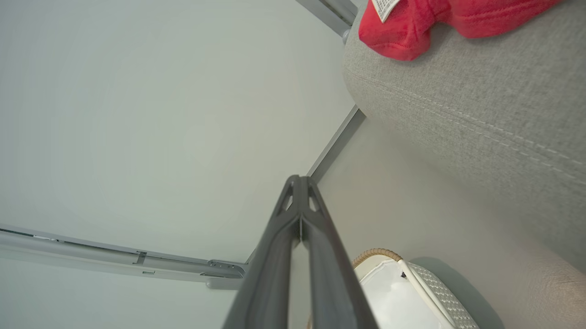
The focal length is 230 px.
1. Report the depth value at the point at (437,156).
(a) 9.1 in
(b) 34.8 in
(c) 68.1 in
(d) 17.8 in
a
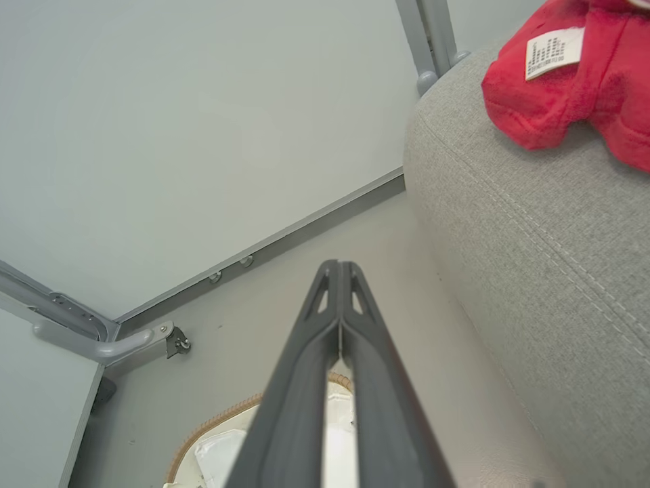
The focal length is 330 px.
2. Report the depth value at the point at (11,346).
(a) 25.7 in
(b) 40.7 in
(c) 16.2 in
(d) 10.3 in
a
